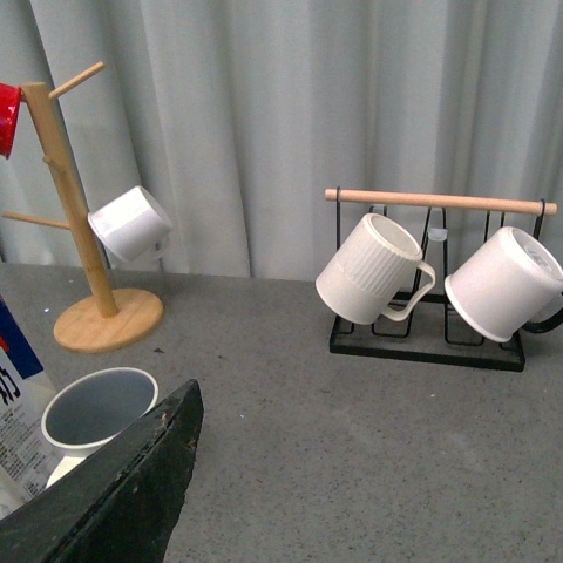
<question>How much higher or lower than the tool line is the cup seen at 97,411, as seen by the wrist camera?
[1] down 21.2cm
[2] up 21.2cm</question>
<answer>[1] down 21.2cm</answer>
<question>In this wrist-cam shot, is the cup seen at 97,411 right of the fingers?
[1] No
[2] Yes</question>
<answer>[1] No</answer>
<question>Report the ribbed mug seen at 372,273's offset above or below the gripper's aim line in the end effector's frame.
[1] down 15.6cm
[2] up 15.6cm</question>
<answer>[1] down 15.6cm</answer>
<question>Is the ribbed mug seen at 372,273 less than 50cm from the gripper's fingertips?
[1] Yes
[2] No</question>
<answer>[1] Yes</answer>
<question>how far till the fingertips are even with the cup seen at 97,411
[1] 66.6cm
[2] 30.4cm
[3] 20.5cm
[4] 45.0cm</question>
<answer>[3] 20.5cm</answer>
